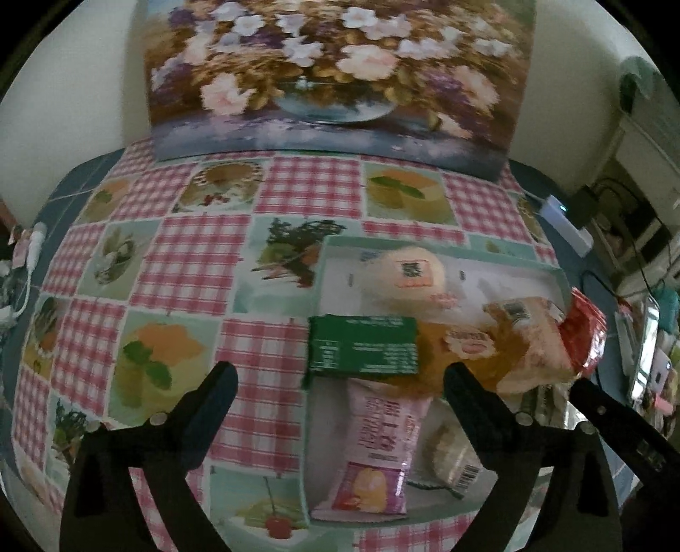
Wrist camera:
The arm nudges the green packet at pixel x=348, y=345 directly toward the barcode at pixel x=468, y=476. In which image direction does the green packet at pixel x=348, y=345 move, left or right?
right

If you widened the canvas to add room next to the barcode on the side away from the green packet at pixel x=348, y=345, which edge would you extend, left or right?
right

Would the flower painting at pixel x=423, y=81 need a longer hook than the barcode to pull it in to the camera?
yes

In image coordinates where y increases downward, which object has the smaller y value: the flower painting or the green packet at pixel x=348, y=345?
the flower painting

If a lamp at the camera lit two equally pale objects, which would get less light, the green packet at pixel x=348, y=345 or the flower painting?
the flower painting

